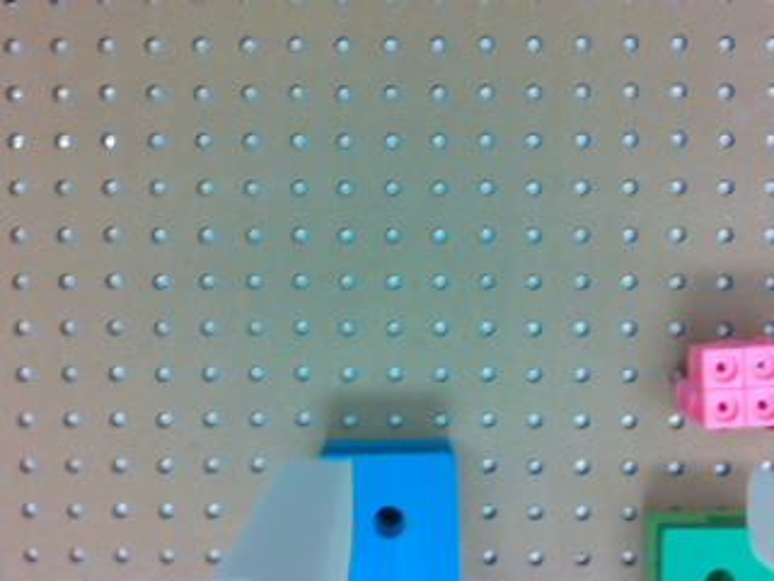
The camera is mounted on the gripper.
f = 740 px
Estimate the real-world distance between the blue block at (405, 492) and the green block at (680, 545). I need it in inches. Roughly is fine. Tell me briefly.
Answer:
Straight line: 5 in.
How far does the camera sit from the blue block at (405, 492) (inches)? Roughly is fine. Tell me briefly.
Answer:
Approximately 15 in.
